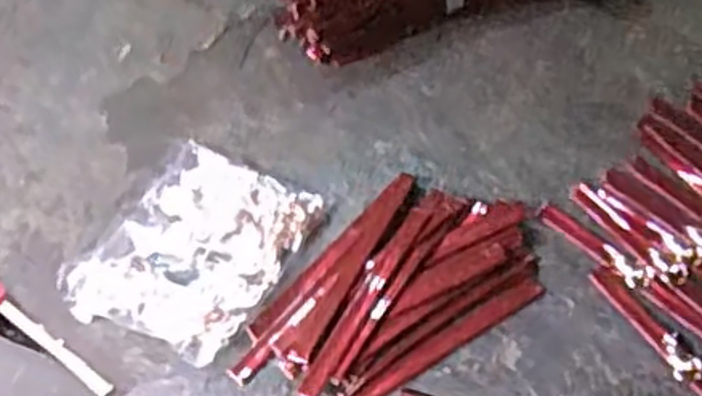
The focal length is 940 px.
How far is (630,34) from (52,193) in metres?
0.43

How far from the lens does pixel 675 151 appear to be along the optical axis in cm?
61.8

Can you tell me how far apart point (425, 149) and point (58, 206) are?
0.848 feet

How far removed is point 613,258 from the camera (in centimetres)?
59.4

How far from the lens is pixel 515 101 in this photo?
656 mm

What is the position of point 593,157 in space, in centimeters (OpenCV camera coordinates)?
(16.3, -2.7, 62.5)

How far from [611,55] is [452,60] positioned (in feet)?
0.37

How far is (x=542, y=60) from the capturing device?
0.67 m

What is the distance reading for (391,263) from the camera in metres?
0.60

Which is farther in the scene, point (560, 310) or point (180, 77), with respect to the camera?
point (180, 77)

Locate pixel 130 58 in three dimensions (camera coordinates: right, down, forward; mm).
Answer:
(-165, -105, 715)

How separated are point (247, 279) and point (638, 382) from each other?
253 millimetres

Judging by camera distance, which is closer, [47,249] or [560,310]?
[560,310]

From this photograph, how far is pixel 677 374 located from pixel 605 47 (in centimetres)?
23.7

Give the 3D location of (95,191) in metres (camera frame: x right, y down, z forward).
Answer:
(-0.178, -0.005, 0.670)

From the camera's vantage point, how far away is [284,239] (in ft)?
2.07

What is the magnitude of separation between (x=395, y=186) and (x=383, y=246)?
4.9cm

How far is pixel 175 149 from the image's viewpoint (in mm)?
676

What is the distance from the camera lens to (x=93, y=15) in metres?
0.72

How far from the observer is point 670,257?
0.59 meters
